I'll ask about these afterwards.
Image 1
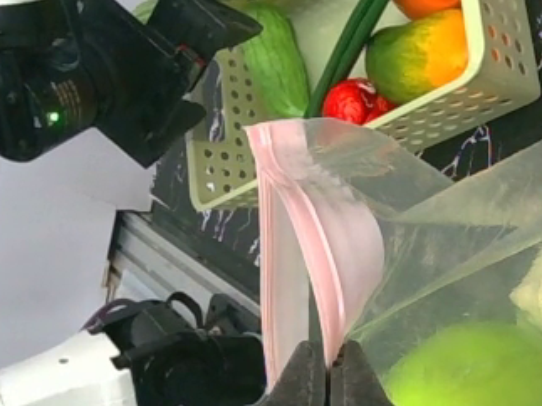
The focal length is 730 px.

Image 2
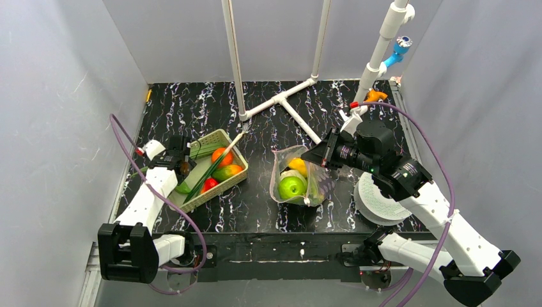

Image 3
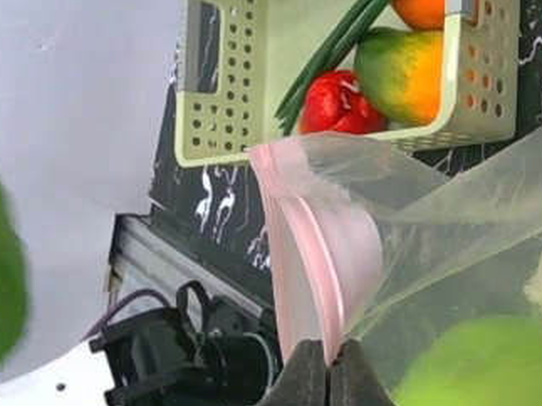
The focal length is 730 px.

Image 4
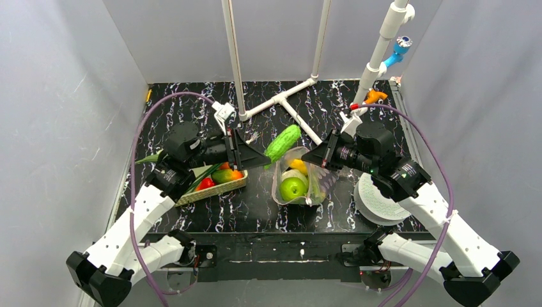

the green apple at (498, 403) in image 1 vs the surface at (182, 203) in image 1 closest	green apple at (498, 403) in image 1
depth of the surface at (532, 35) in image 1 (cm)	46.1
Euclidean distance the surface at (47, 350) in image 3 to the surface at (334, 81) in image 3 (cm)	53.5
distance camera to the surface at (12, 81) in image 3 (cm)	77.0
